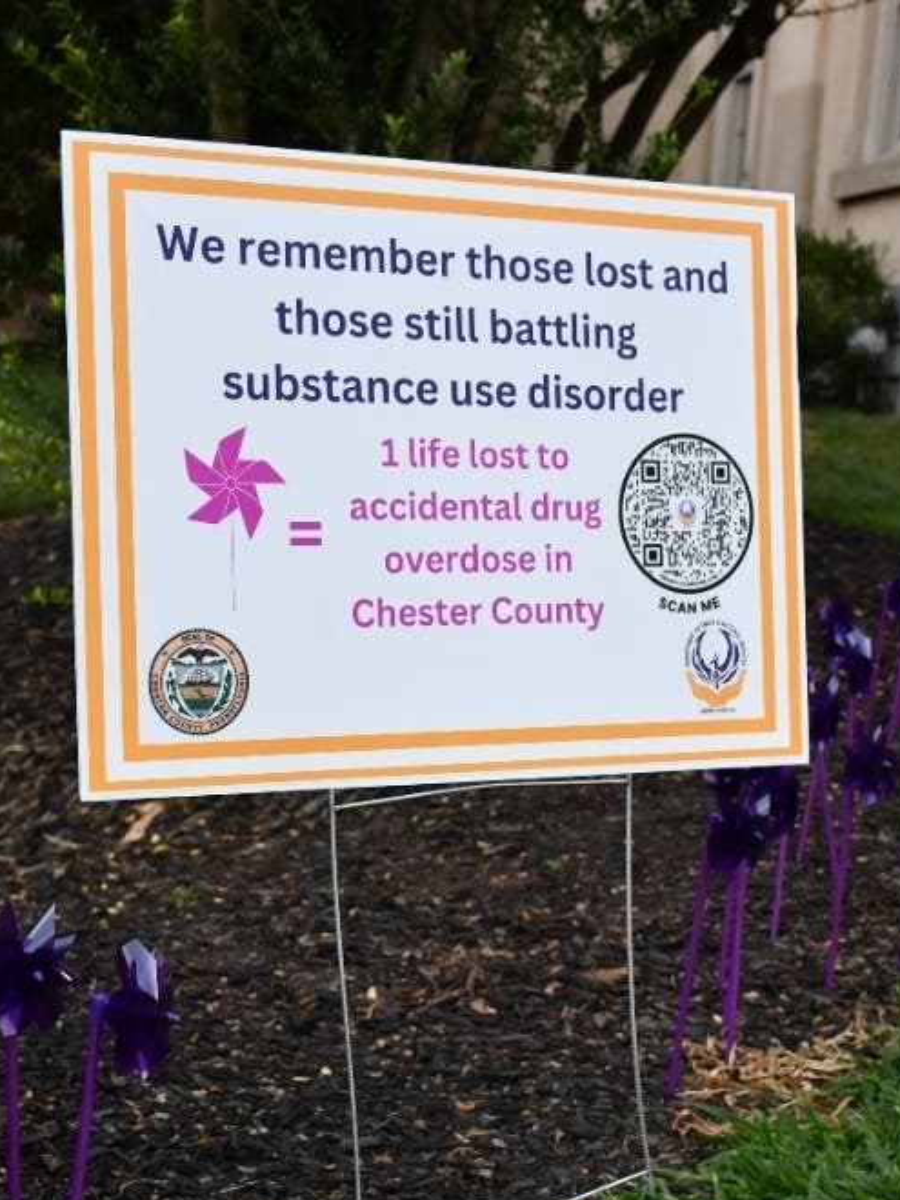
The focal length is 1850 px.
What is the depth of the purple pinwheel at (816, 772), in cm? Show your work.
Endpoints: (816, 671), (797, 860)
True span ≈ 38.3 cm
Apparent span = √((816 - 797)² + (860 - 671)²) = 190 px
Depth = focal length × true span / apparent span = 1850 × 38.3 / 190 = 372.9 cm
